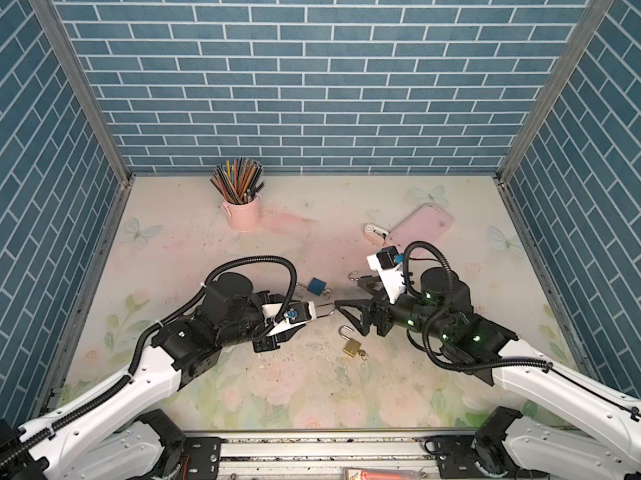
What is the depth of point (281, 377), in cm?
85.1
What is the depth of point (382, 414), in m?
0.809
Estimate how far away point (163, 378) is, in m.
0.525
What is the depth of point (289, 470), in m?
0.743
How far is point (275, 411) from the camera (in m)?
0.809
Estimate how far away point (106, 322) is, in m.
0.938
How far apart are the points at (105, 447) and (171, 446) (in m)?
0.125
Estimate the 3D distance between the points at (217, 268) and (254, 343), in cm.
20.4
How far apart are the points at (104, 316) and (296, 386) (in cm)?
47.7
